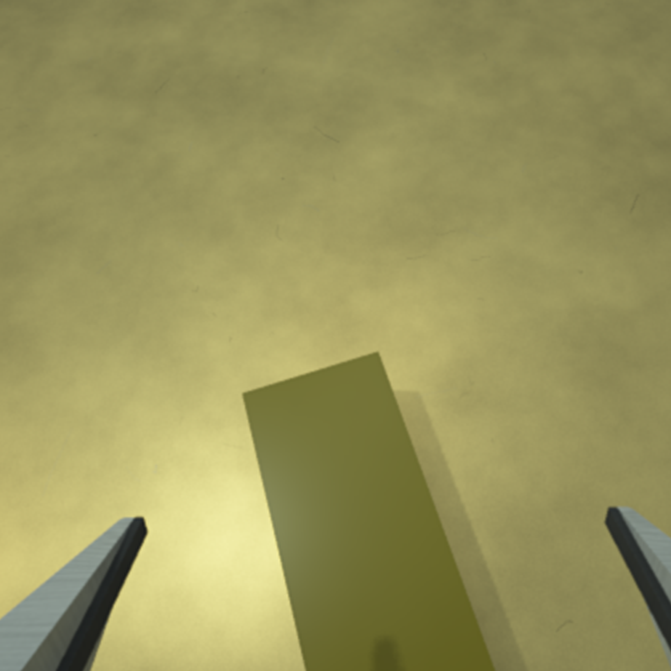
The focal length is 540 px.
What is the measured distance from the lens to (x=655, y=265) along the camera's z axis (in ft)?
0.87

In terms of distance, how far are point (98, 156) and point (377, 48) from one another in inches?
7.45

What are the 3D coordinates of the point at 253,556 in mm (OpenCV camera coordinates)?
(-33, 91, 220)

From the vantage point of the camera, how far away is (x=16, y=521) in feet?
0.79

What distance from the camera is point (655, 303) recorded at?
25.5 cm

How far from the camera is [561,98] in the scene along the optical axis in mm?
329

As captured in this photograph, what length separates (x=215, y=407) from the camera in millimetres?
255

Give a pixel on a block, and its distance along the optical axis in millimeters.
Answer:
(381,607), 171 millimeters

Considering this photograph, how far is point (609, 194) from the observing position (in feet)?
0.95

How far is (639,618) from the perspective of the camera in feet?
0.63

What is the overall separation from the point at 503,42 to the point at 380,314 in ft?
0.72

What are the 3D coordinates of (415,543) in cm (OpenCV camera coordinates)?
(2.7, 7.1, 17.9)

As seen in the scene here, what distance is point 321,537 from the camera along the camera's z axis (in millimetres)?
184
